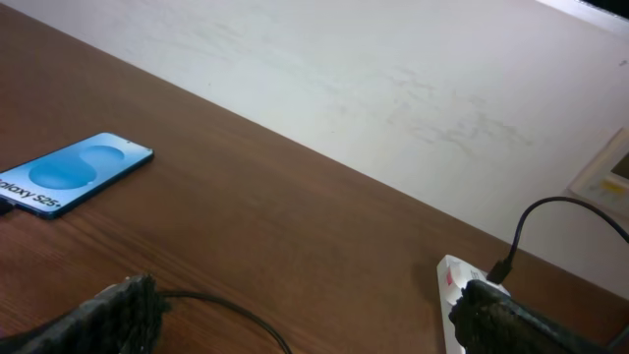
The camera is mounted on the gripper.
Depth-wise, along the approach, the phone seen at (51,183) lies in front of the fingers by 21 cm.
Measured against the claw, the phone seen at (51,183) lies left.
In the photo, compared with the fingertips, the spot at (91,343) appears lower.
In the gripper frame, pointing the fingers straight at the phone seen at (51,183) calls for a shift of 26 cm to the left and 7 cm down.
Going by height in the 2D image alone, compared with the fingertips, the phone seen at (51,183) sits higher.
